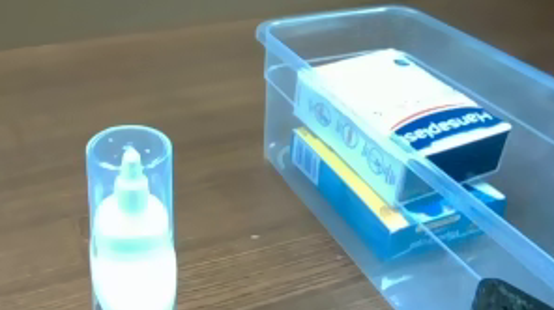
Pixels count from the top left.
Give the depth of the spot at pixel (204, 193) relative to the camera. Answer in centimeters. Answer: 41.2 cm
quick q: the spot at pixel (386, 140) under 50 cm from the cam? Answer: yes
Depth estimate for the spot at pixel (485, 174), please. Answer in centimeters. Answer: 38.2 cm
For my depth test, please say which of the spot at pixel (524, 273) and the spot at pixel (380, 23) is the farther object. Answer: the spot at pixel (380, 23)
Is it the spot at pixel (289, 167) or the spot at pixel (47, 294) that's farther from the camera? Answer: the spot at pixel (289, 167)
